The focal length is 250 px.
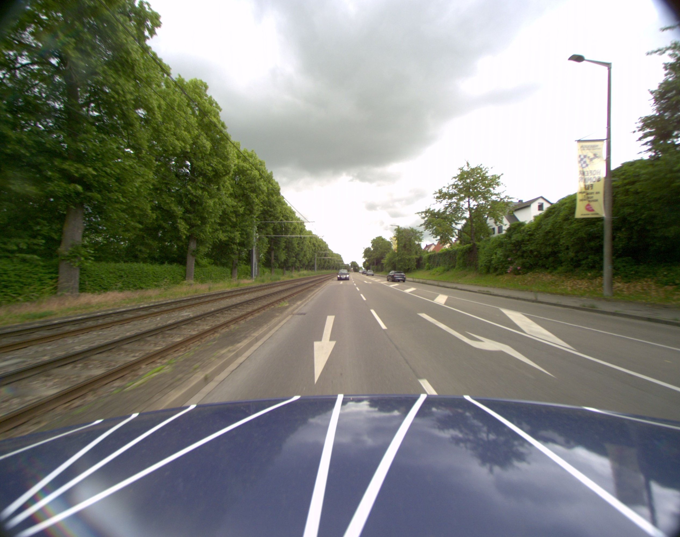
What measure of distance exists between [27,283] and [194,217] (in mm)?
9914

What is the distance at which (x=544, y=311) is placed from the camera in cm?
985

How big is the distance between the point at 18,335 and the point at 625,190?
74.9 feet

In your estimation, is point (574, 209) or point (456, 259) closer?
point (574, 209)

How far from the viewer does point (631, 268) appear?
1216 cm

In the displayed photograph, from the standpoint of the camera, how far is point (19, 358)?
5.26 m

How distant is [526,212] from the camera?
39.9 metres

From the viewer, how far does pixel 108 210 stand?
10968 millimetres

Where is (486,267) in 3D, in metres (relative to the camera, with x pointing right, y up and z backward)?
(13.81, 0.09, -23.14)

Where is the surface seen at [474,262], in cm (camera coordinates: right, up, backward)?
(1620, 68, -2959)

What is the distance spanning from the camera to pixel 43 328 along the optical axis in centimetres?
763

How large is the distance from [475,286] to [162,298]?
2319 cm

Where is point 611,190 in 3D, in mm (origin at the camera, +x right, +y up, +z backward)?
(12389, 3574, -11219)

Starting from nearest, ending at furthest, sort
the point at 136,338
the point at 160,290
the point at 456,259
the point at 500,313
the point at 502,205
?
the point at 136,338
the point at 500,313
the point at 160,290
the point at 502,205
the point at 456,259

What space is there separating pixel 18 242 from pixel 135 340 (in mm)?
8660

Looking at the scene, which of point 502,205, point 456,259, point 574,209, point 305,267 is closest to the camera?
point 574,209

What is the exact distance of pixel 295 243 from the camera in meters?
49.7

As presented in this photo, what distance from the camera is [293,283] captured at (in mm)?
32237

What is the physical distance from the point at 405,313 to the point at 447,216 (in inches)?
789

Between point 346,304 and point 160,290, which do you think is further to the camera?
point 160,290

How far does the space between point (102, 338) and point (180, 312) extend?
13.0ft

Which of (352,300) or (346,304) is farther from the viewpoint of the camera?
(352,300)

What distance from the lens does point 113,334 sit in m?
7.07
